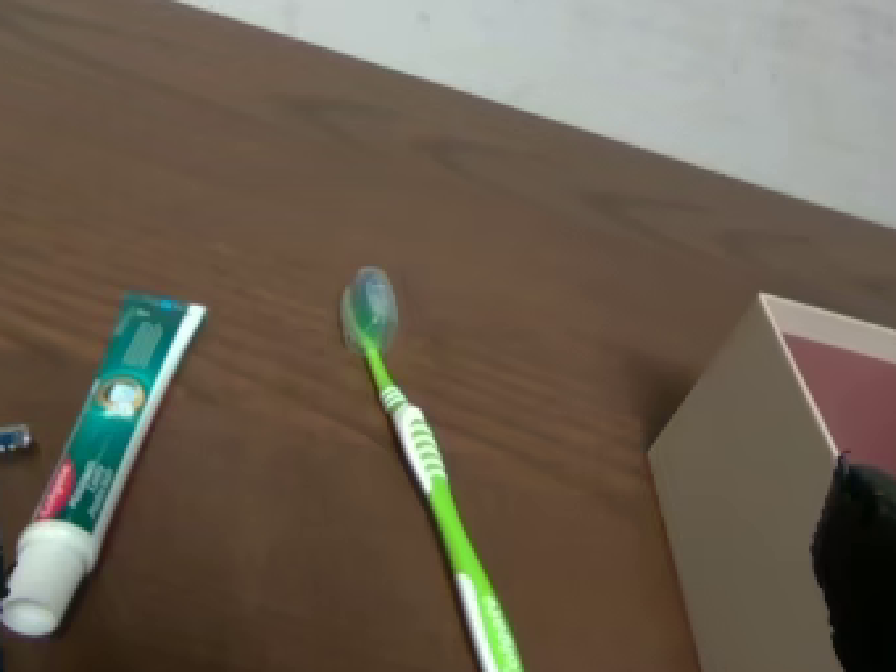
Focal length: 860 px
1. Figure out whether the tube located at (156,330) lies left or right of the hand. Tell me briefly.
From the hand's current position, the tube located at (156,330) is to the left.
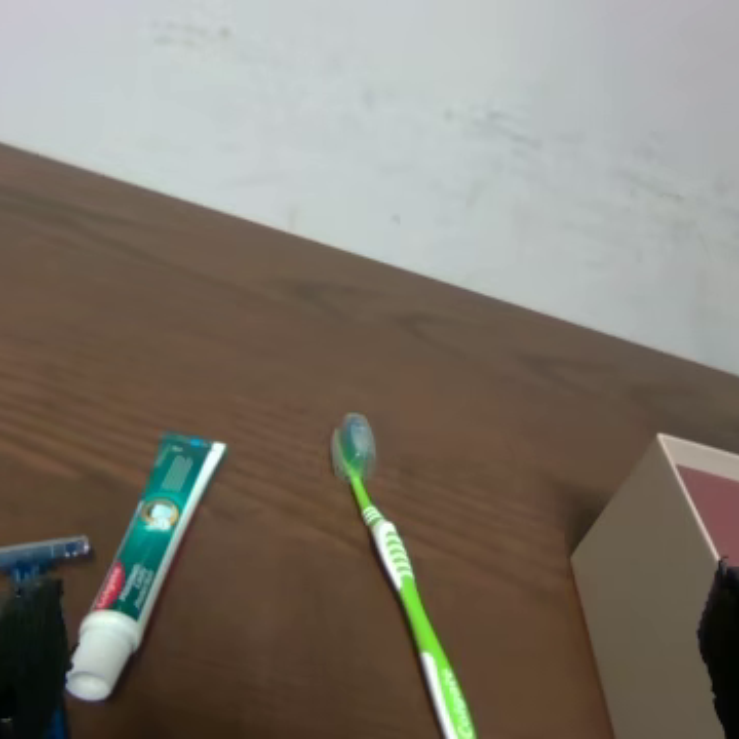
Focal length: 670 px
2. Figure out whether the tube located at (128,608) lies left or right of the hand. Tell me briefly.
From the hand's current position, the tube located at (128,608) is to the left.
